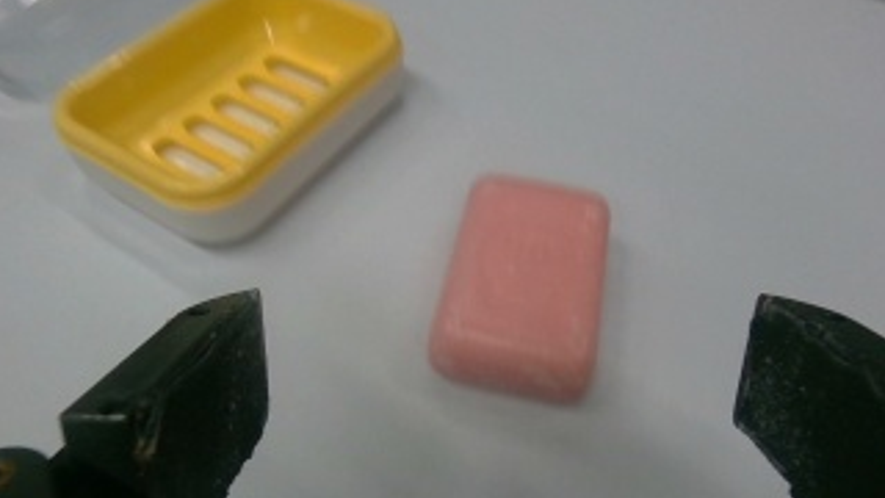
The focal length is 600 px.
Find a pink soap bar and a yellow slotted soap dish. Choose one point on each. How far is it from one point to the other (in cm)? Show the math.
Pink soap bar: pixel (524, 286), depth ≈ 19.5 cm
Yellow slotted soap dish: pixel (230, 98), depth ≈ 27.0 cm
Gap in the image plane ≈ 14.9 cm
Depth gap = 27.0 − 19.5 = 7.5 cm
Distance = √(gap in the image plane² + depth gap²) = √(14.9² + 7.5²) = 16.7 cm
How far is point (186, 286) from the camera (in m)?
0.23
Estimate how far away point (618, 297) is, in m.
0.23
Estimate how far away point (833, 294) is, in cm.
23.2
